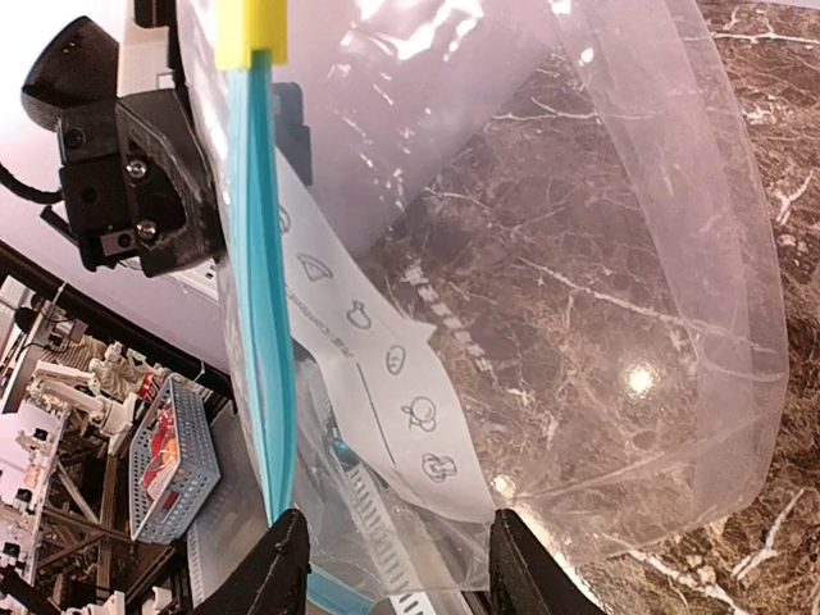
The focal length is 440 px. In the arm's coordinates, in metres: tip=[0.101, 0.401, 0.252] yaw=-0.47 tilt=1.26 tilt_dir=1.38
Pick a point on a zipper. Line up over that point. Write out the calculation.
Zipper: at (264, 319)
Where the gripper would land: (631, 563)
Gap right in the image ≈ 0.006 m, after correcting for the viewing angle (in raw pixels, the point is left of the landing spot)
Gap up in the image ≈ 0.031 m
Image right, in the arm's axes = (cos(yaw), sin(yaw)) = (cos(-0.47), sin(-0.47)) = (0.892, -0.453)
Image up, in the arm's axes = (-sin(yaw), cos(yaw)) = (0.453, 0.892)
Move = gap right * image right + gap up * image up = 0.006 * (0.892, -0.453) + 0.031 * (0.453, 0.892) = (0.019, 0.025) m
Goal = tip + move = (0.101, 0.401) + (0.019, 0.025) = (0.120, 0.426) m
Length of the move = sqrt(0.019^2 + 0.025^2) = 0.031 m
Lined up to begin with (within 0.02 m)? 0.031 >= 0.02, so no
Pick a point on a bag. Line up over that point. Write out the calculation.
Bag: at (511, 256)
Where the gripper would land: (631, 563)
Gap right in the image ≈ -0.044 m
Gap up in the image ≈ 0.322 m
Image right, in the arm's axes = (cos(yaw), sin(yaw)) = (cos(-0.47), sin(-0.47)) = (0.892, -0.453)
Image up, in the arm's axes = (-sin(yaw), cos(yaw)) = (0.453, 0.892)
Move = gap right * image right + gap up * image up = -0.044 * (0.892, -0.453) + 0.322 * (0.453, 0.892) = (0.107, 0.307) m
Goal = tip + move = (0.101, 0.401) + (0.107, 0.307) = (0.208, 0.708) m
Length of the move = sqrt(0.107^2 + 0.307^2) = 0.325 m
Lined up to begin with (within 0.02 m)? 0.325 >= 0.02, so no
